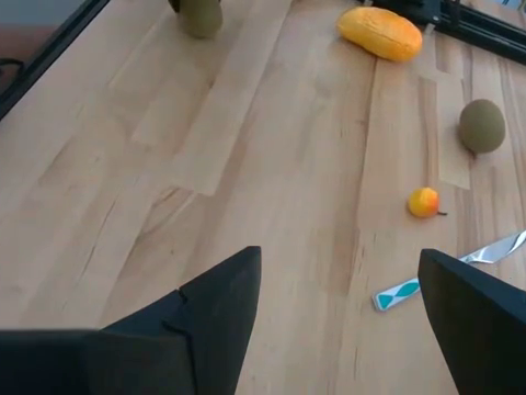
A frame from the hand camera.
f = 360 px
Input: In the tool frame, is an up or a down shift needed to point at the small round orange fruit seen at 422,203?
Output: down
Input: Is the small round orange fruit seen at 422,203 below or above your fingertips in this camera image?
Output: above
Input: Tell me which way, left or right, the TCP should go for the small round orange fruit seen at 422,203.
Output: right
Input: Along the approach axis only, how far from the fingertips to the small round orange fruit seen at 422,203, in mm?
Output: 242
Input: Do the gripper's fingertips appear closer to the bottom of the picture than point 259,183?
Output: yes
